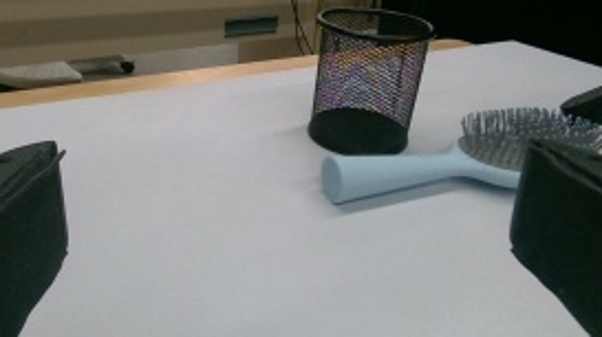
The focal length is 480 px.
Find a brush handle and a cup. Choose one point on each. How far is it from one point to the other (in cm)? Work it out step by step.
Brush handle: pixel (358, 177), depth ≈ 31.1 cm
Cup: pixel (373, 38), depth ≈ 33.0 cm
Offset in the image plane ≈ 9.5 cm
Depth offset = 33.0 − 31.1 = 1.9 cm
Distance = √(offset in the image plane² + depth offset²) = √(9.5² + 1.9²) = 9.7 cm
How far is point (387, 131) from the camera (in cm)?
36.8
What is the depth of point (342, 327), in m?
0.226
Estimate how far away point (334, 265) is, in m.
0.265
